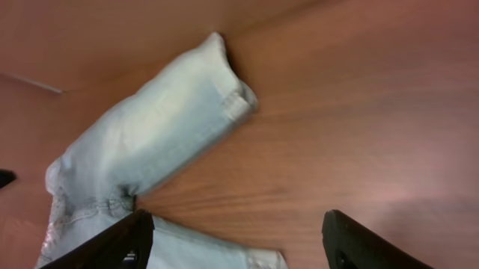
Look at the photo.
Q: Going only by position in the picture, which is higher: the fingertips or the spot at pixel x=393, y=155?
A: The spot at pixel x=393, y=155.
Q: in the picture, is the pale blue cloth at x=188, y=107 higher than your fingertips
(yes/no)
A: Yes.
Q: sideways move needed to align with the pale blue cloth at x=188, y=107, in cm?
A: 7.3 to the left
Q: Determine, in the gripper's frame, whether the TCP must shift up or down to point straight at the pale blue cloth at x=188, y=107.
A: down
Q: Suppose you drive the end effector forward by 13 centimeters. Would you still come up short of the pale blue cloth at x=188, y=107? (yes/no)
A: Yes.
